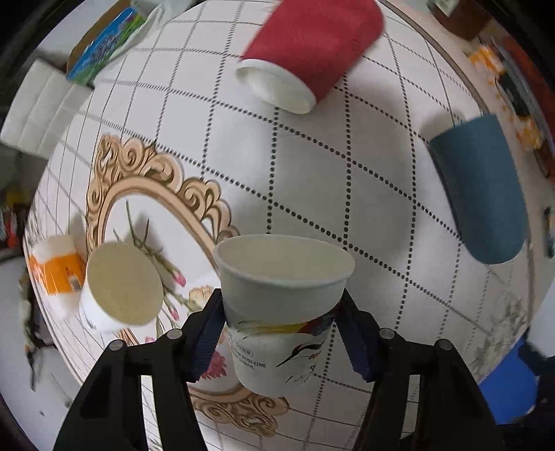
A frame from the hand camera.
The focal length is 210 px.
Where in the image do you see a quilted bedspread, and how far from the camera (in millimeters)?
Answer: There isn't a quilted bedspread in this view.
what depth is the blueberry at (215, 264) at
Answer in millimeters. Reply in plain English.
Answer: No blueberry in view, so I can't say.
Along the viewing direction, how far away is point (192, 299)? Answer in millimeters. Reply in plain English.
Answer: 171 mm.
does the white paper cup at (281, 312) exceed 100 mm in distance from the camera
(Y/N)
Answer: N
